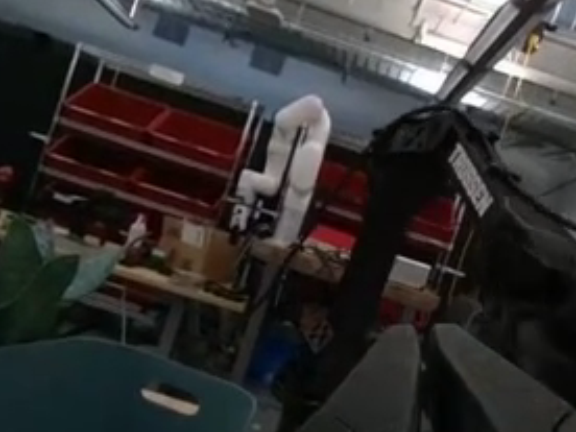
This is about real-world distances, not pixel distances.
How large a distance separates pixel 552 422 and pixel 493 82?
501.0cm

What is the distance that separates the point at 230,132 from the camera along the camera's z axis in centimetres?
370.7

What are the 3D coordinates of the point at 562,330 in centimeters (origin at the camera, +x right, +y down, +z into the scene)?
(17.7, 7.4, 41.5)

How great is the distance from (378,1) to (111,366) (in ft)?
14.11

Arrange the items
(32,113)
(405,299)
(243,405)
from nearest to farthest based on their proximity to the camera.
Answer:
(243,405), (405,299), (32,113)

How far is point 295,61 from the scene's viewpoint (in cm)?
508.1

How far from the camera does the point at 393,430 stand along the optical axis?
68mm

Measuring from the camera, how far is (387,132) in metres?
0.70

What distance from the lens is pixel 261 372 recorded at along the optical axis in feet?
9.62

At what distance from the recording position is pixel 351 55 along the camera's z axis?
15.984ft

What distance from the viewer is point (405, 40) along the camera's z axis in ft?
15.35

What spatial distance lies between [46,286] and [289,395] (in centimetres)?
30.3

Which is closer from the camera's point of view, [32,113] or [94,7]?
[32,113]

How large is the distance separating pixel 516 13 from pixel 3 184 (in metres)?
2.82

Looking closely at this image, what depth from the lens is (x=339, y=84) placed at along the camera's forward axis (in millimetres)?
5061

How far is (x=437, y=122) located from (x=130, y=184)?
313.2 cm

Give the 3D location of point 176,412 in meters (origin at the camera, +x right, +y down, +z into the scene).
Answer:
(-0.102, 0.183, 0.639)

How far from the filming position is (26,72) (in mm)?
4002

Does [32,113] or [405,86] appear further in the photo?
[405,86]

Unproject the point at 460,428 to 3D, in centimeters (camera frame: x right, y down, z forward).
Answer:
(2.2, 2.7, 8.2)

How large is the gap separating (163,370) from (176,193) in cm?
302.2

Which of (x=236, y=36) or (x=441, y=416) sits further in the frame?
(x=236, y=36)

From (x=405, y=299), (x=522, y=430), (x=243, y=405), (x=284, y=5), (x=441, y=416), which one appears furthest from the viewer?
(x=284, y=5)
